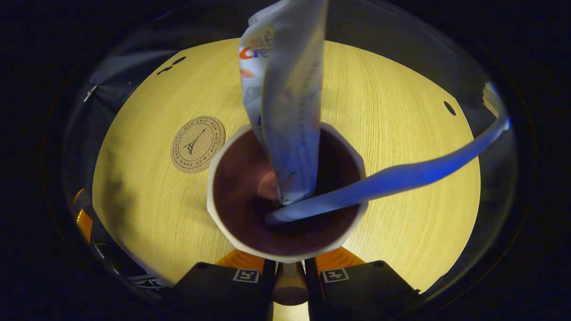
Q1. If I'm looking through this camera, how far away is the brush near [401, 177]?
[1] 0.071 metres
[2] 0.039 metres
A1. 2

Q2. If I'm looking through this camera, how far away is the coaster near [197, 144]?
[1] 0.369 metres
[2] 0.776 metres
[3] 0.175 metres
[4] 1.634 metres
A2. 3

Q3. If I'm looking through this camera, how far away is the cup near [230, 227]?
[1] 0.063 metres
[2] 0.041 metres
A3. 1

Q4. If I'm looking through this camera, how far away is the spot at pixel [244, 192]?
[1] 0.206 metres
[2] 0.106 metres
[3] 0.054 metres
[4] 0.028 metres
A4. 2

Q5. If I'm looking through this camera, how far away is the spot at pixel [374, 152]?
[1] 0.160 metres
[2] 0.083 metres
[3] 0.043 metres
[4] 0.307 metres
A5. 1

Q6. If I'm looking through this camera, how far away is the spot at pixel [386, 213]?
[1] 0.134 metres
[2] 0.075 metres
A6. 1

